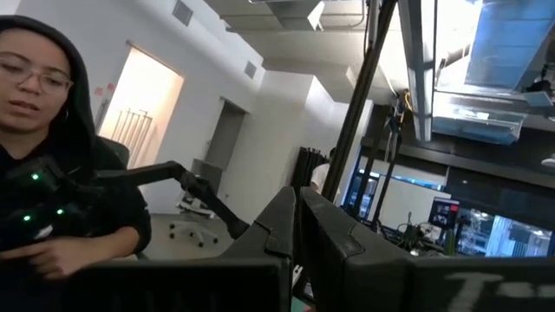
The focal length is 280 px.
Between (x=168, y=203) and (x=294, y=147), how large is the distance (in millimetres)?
1974

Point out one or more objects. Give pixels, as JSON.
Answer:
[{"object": "person", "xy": [36, 117]}]

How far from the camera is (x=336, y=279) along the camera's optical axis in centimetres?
6.2

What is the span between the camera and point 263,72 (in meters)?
4.77

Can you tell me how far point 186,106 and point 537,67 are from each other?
3.91 meters

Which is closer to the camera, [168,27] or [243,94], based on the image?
[168,27]

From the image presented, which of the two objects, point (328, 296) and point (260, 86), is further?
point (260, 86)

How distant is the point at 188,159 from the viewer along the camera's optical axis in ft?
13.26

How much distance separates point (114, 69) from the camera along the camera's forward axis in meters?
3.13

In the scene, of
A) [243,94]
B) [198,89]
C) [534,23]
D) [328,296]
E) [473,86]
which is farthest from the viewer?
[243,94]

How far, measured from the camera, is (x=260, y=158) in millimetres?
4430

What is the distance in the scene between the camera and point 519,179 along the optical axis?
367.1cm

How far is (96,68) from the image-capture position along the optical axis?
9.832 feet

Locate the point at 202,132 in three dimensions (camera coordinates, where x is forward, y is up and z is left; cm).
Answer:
(411.8, 33.2, 106.3)

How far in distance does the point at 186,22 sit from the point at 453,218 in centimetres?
405.4

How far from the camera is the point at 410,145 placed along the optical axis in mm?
4279

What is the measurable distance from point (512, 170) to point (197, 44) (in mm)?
4566

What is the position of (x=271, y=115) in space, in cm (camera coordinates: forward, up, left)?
(455.0, 63.3, 5.1)
